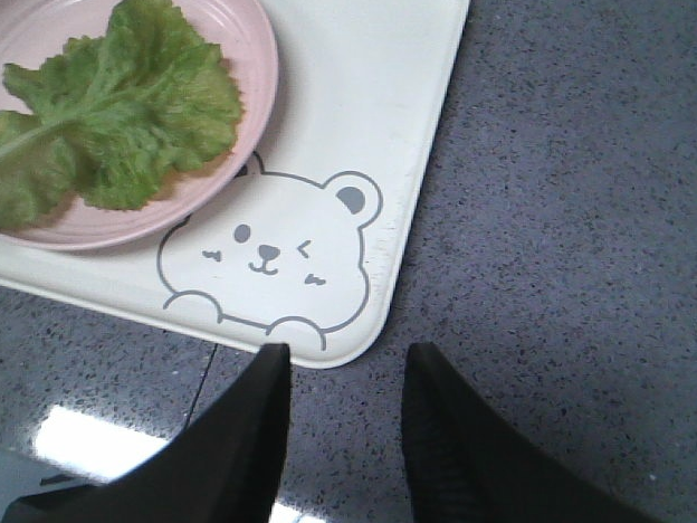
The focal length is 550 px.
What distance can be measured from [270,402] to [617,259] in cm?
25.6

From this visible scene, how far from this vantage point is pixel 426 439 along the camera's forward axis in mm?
97

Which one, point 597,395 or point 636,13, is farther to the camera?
point 636,13

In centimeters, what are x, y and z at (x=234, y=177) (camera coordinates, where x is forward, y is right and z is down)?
(31.6, -6.5, -4.8)

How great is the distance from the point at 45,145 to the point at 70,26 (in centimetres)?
10.5

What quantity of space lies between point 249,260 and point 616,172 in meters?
0.208

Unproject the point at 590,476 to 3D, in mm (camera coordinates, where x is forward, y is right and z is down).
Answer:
(266, 114, 101)

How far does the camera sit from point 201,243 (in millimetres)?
303

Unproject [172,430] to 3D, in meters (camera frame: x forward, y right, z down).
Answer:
(0.276, -0.086, 0.083)

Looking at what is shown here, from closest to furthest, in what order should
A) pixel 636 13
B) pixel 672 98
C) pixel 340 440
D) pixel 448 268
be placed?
pixel 340 440 → pixel 448 268 → pixel 672 98 → pixel 636 13

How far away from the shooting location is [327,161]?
316 mm

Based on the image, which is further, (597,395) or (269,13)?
(269,13)

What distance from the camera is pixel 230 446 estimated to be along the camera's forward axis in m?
0.078

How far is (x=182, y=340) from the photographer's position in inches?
11.41

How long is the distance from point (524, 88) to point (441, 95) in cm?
5.4

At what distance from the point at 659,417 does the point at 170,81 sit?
1.019ft

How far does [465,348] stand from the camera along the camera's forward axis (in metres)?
0.285

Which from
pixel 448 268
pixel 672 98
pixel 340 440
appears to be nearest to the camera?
pixel 340 440

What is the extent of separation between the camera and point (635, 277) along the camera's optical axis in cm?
29.3

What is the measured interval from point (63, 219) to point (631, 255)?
1.003 ft

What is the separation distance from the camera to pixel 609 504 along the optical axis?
0.218 ft

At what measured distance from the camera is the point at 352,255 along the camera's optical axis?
0.297 meters
